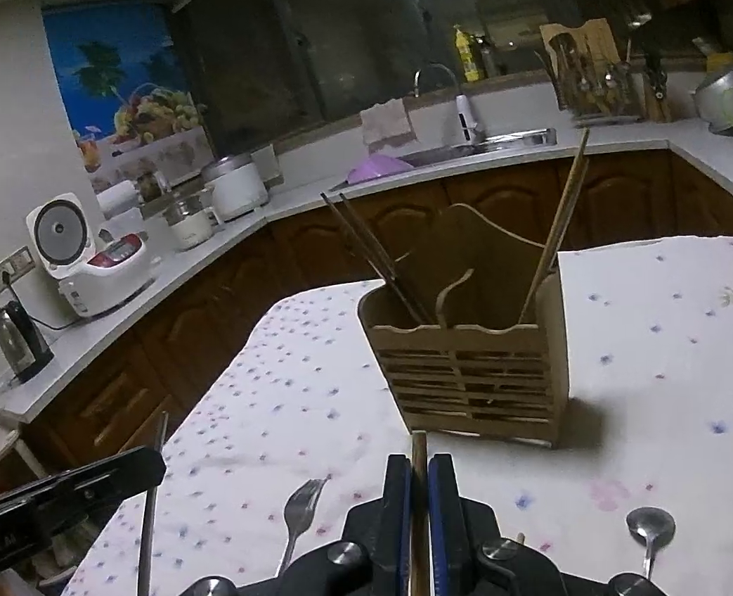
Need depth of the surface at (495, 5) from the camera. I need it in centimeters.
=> 152.7
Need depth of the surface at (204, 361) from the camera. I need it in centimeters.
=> 130.5
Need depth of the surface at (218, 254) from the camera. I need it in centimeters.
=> 140.9
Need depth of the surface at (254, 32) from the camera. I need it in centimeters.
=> 197.8
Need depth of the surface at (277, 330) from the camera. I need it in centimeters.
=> 69.6
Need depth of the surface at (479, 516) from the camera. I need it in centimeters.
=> 8.7
